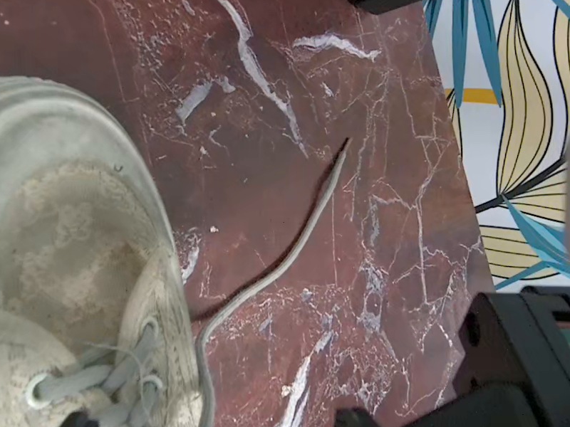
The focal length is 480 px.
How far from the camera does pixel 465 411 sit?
0.114 meters

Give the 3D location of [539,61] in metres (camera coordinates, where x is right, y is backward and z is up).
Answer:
(0.265, -0.539, 0.154)

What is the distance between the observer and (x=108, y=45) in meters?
0.212

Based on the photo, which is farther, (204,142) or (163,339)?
(204,142)

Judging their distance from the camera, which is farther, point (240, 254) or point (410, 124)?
point (410, 124)

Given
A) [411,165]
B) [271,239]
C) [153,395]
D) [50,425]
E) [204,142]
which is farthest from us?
[411,165]

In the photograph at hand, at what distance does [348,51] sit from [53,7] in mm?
252

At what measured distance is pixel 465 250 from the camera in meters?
0.532

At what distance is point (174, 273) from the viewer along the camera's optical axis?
0.597 feet

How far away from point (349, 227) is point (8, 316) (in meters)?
0.265

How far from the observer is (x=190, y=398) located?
7.19 inches

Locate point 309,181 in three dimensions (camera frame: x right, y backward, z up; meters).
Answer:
(0.015, -0.331, 0.022)

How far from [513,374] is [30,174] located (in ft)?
0.438

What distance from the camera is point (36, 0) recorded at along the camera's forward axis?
0.186 metres

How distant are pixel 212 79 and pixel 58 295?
0.493 ft

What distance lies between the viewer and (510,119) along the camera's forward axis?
0.578 m

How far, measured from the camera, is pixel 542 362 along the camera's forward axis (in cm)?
12.0

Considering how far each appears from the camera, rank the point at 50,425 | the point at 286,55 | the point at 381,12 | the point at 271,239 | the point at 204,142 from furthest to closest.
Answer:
1. the point at 381,12
2. the point at 286,55
3. the point at 271,239
4. the point at 204,142
5. the point at 50,425

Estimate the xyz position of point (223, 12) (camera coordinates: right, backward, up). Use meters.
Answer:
(-0.038, -0.276, 0.114)

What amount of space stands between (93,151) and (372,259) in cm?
27.2

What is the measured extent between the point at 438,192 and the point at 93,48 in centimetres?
37.7

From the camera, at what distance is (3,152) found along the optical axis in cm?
12.7
